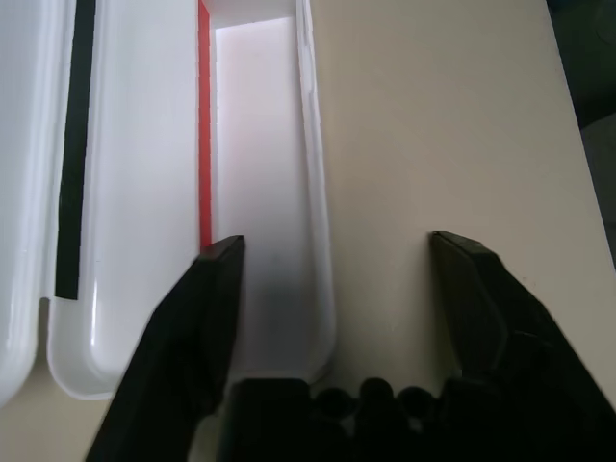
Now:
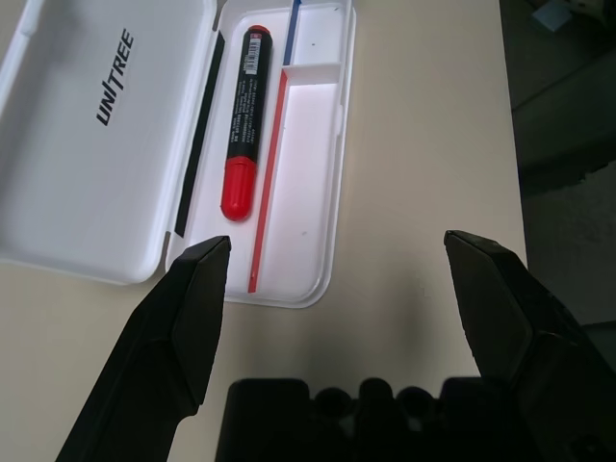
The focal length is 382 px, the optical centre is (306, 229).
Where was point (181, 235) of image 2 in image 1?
[73, 297]
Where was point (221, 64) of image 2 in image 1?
[98, 3]
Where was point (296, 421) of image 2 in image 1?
on the gripper
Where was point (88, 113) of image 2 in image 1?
out of view
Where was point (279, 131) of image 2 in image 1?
[211, 100]
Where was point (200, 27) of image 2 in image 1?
out of view
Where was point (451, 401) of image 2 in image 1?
on the gripper
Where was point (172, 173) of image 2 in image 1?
[37, 193]
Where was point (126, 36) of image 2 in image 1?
out of view
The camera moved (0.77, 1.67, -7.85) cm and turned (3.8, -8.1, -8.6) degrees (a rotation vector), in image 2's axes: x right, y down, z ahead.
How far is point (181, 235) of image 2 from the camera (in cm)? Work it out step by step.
Same point in image 1: (73, 297)
Lens distortion: small
With the camera's turn undone = (73, 297) rotated by (-3.8, 8.1, 8.6) degrees = (131, 288)
Shift in y = 288 - 235 = 53 px
Pixels from centre = 288 - 229 = 59 px
Depth = (focal length * move down - pixels from centre * move ahead) / shift = (382 * 1.67 - 59 * (-7.85)) / 53 = (637.94 - (-463.15)) / 53 = 1101.09 / 53 = 20.8 cm
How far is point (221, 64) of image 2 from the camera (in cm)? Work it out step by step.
Same point in image 1: (98, 3)
Lens distortion: small
With the camera's turn undone = (98, 3) rotated by (-3.8, 8.1, 8.6) degrees = (199, 25)
Shift in y = 25 - 64 = -39 px
Pixels from centre = 25 - 229 = -204 px
Depth = (focal length * move down - pixels from centre * move ahead) / shift = (382 * 1.67 - (-204) * (-7.85)) / (-39) = (637.94 - 1601.4) / (-39) = -963.46 / (-39) = 24.7 cm
